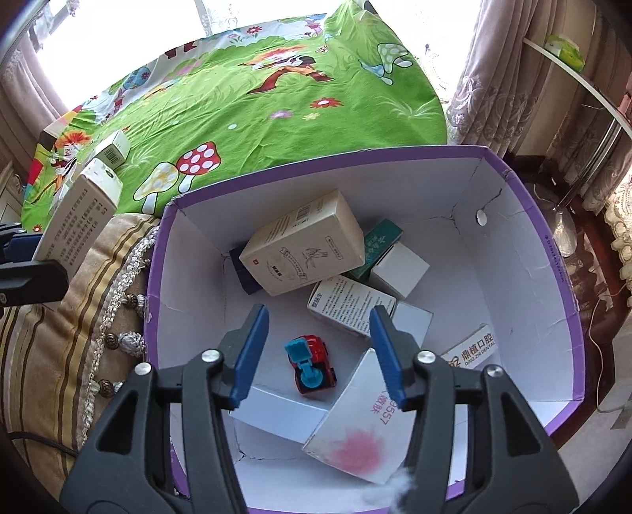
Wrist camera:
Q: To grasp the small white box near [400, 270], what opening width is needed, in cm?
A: 4.0 centimetres
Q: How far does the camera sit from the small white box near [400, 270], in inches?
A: 8.1 inches
